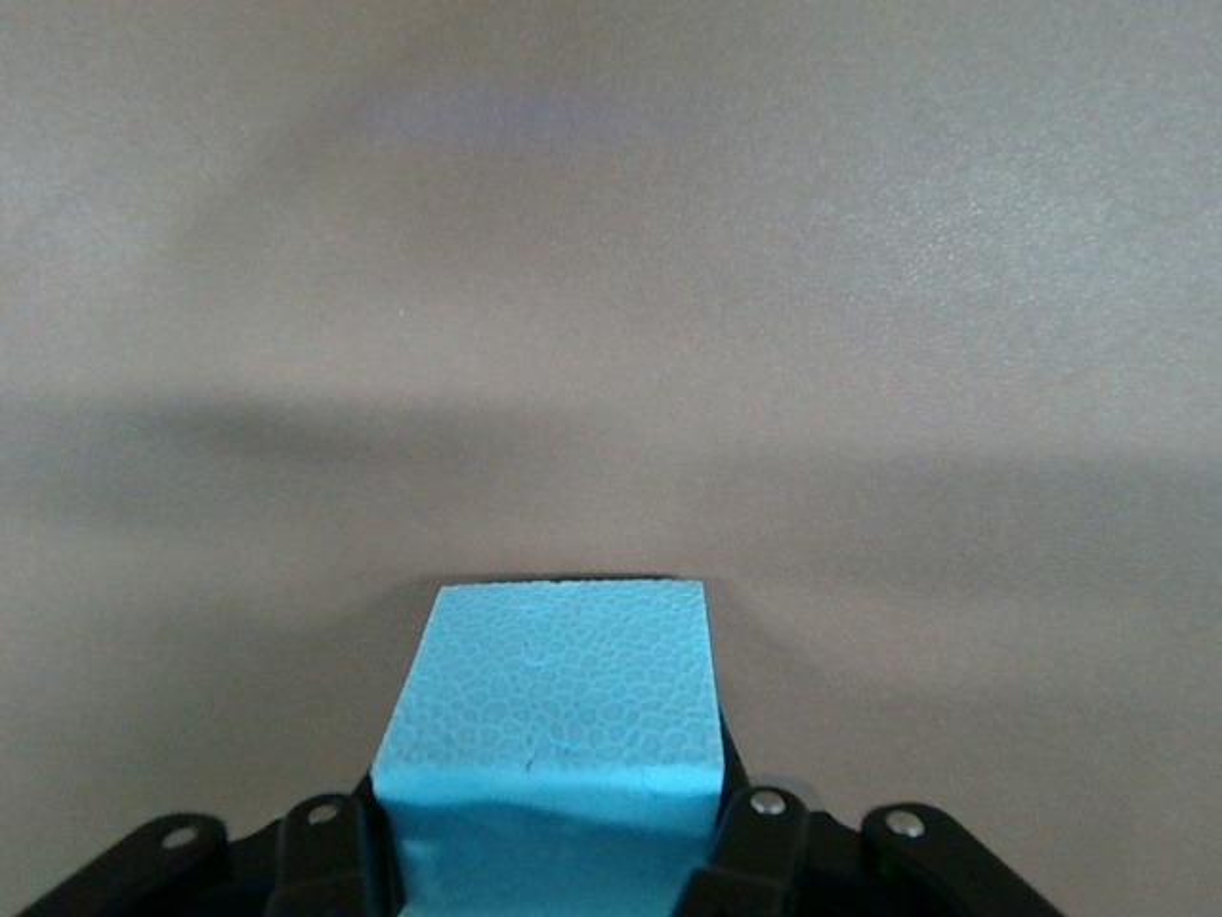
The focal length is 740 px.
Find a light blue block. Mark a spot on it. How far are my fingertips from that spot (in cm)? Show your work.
Where the fingertips would meet: pixel (567, 730), depth ≈ 16.4 cm
Light blue block: pixel (548, 765), depth ≈ 11.6 cm
Forward = object depth − fingertip depth = 11.6 − 16.4 = -4.8 cm
Right of the fingertips ≈ 0.0 cm
Down from the fingertips ≈ -1.2 cm
Straight-line distance = √(forward² + right² + down²) = √((-4.8)² + 0.0² + (-1.2)²) = 4.9 cm
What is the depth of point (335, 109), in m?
0.17
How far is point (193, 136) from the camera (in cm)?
17.0
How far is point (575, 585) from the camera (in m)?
0.17
